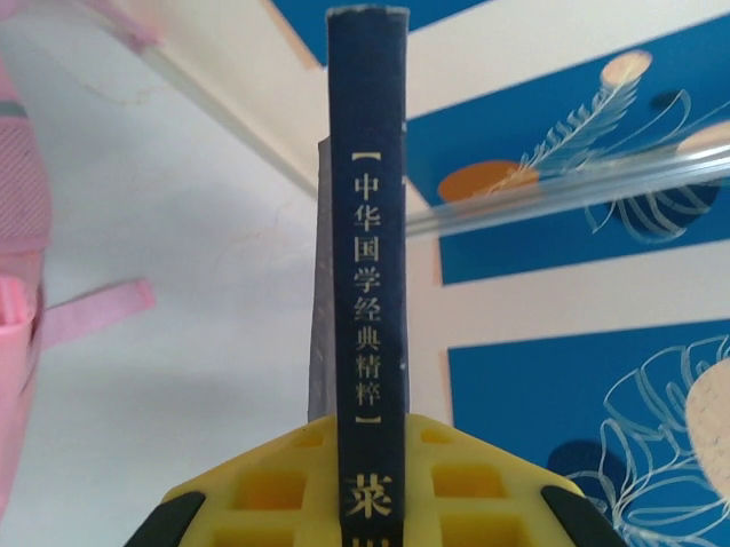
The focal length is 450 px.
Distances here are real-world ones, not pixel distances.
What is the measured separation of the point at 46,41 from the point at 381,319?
427 mm

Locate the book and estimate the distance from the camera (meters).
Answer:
(367, 286), 0.058 meters

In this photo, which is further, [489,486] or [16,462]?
[16,462]

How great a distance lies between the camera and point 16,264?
0.816ft

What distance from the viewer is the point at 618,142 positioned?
0.64 meters

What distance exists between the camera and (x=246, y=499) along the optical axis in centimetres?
7.0

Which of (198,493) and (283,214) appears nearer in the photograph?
(198,493)

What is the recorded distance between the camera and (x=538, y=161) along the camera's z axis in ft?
2.24

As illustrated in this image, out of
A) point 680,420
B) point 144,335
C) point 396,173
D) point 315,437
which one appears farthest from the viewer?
point 680,420

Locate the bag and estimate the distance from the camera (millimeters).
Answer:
(16, 216), 252 millimeters

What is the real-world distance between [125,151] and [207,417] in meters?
0.26

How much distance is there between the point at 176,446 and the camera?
15.50 inches

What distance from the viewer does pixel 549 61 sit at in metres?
0.50

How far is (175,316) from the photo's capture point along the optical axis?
16.40 inches

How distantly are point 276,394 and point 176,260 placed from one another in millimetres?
200

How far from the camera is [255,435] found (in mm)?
486

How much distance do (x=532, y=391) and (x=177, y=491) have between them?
0.70 meters

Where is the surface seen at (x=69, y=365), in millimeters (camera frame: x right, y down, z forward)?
(-214, 67, 323)

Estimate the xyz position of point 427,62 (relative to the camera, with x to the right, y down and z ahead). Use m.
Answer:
(0.069, -0.234, 0.496)
